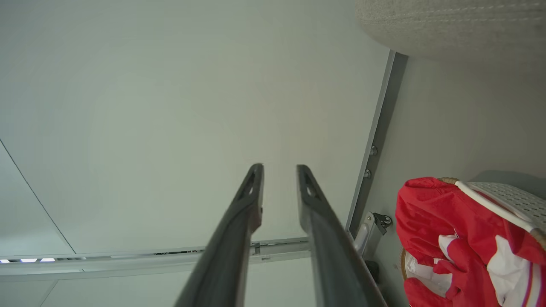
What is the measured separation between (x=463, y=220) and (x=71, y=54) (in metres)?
0.92

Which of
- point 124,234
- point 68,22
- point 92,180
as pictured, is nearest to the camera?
point 68,22

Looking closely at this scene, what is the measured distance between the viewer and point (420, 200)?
1.199 feet

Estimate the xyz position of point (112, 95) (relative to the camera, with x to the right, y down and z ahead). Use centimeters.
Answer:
(-44.1, -15.8, 56.5)

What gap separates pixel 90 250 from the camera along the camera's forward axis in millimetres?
836

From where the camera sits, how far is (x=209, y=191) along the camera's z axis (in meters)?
0.75

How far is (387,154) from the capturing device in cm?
74.4

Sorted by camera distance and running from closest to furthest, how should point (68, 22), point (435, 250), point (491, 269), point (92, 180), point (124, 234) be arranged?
point (491, 269) < point (435, 250) < point (68, 22) < point (92, 180) < point (124, 234)

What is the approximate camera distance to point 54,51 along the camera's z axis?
499 mm

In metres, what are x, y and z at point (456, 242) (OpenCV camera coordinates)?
(0.313, 0.154, 0.345)

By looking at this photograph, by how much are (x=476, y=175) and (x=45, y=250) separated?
144.6cm

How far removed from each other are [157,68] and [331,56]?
1.554 feet

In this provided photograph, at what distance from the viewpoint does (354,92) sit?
63.8 centimetres

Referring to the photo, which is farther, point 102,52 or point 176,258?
point 176,258

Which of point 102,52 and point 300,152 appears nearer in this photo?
point 102,52

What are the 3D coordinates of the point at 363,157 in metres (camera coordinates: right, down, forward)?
(0.328, 0.016, 0.755)

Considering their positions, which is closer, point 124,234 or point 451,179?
point 451,179

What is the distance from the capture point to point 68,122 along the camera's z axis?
58.3 centimetres

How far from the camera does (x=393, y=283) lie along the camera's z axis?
0.73m

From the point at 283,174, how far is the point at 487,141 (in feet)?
1.77

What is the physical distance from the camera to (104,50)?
20.25 inches

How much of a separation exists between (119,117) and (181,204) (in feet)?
1.17

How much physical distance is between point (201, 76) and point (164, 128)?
0.639 ft
